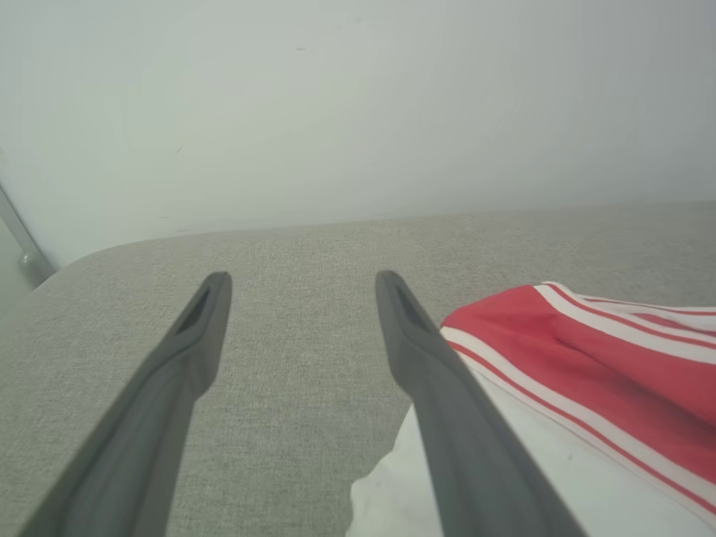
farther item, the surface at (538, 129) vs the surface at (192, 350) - the surface at (538, 129)
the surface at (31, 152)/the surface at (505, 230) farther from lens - the surface at (31, 152)
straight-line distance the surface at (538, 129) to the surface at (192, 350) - 58.0 cm
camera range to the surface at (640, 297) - 26.1 cm
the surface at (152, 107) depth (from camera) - 49.0 cm
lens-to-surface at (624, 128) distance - 53.6 cm
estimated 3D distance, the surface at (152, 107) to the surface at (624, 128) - 67.5 cm
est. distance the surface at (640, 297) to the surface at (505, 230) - 12.0 cm
